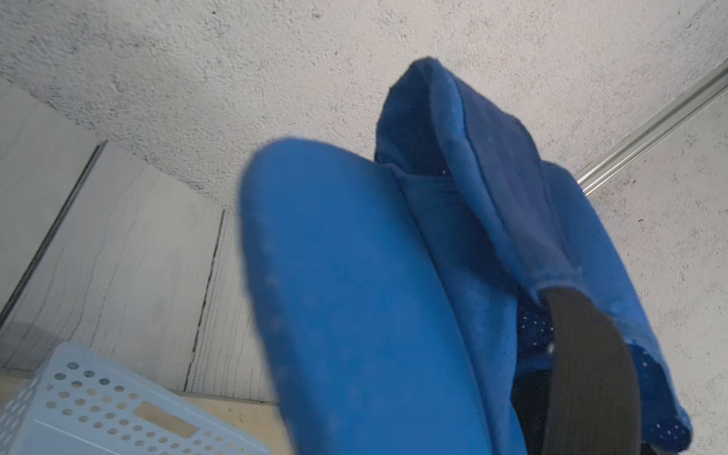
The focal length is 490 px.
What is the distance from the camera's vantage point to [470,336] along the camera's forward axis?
0.326ft

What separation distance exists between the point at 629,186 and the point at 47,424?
0.773m

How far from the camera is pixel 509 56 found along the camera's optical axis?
538 mm

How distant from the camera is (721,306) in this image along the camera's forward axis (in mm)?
590

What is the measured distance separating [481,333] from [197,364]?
2.058 ft

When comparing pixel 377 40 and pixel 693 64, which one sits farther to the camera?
pixel 693 64

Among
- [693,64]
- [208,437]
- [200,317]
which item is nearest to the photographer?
[208,437]

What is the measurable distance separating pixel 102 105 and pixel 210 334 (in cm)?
29.6

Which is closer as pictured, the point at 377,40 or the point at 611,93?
the point at 377,40

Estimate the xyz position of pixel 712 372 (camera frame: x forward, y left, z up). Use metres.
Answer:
(0.568, -0.478, -0.186)

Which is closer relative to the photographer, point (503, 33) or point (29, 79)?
point (29, 79)

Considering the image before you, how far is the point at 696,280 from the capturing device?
0.619m

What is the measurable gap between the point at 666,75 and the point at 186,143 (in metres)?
0.651

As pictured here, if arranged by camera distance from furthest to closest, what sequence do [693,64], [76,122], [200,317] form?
[693,64] → [200,317] → [76,122]

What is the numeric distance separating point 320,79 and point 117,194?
0.197 metres

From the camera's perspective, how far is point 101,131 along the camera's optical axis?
44.4cm

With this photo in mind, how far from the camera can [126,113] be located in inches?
17.37

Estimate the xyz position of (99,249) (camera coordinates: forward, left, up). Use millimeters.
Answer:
(505, 226, -22)

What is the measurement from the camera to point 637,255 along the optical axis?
2.210 ft

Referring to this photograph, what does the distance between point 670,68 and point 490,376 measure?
0.758 meters

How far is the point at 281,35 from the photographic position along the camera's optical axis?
1.434 ft

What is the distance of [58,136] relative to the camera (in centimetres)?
43.6

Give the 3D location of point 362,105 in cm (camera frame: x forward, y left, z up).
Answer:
(51.3, -0.5, 11.3)
